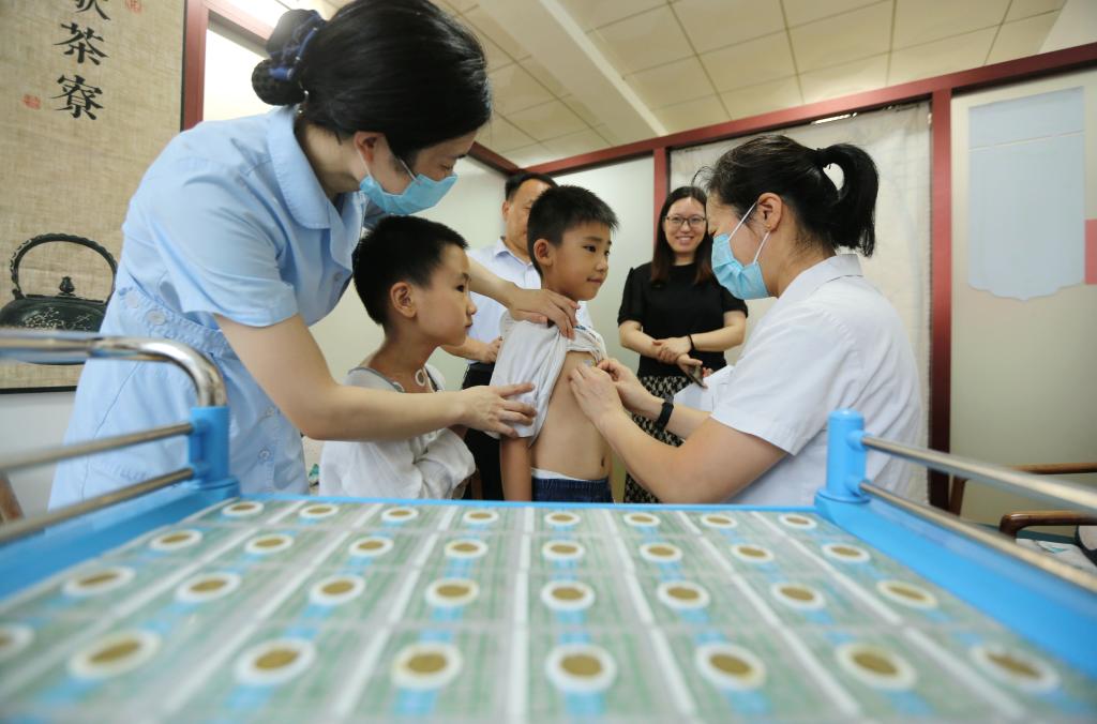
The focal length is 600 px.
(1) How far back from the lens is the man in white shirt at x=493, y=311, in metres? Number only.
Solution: 1.72
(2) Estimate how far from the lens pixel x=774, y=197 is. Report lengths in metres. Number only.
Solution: 0.93
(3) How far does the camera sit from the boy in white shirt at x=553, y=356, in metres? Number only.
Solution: 1.11
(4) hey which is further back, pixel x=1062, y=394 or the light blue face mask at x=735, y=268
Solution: pixel x=1062, y=394
